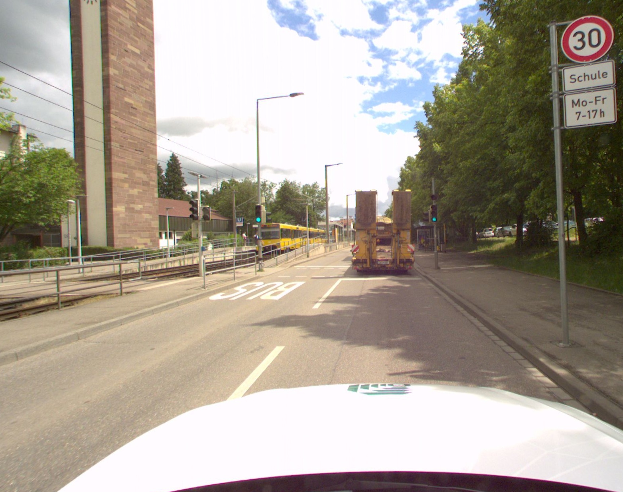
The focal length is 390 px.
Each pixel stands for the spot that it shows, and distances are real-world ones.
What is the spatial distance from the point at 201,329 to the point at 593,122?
6702 millimetres

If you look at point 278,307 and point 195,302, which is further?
point 195,302

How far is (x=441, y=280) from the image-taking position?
12018 millimetres

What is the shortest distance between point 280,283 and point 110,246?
1080 inches

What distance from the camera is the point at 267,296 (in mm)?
10708

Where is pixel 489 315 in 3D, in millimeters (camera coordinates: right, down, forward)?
(3234, 1254, 6601)

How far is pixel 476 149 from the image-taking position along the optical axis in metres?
16.3

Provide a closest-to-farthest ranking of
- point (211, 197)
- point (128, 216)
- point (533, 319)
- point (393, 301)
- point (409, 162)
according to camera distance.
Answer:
1. point (533, 319)
2. point (393, 301)
3. point (128, 216)
4. point (409, 162)
5. point (211, 197)

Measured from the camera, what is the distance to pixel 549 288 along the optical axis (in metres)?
9.09

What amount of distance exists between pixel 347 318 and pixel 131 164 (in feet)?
118

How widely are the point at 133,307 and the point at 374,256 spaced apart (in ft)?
29.4

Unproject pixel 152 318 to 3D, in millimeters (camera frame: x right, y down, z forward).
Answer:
(-3012, 1395, 8256)

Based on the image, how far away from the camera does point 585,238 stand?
1535cm

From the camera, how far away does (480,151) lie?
727 inches

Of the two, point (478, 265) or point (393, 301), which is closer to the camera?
point (393, 301)

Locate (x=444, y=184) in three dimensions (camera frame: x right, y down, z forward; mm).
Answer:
(7920, -3600, 21772)

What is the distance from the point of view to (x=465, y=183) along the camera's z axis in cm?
1848

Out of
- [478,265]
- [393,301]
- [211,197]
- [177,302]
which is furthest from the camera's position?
[211,197]

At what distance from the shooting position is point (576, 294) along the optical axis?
26.2 feet

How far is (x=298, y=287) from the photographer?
1240 centimetres

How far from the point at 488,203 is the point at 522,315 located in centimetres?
1086

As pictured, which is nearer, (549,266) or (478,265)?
(549,266)

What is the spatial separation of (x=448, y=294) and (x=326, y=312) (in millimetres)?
3732
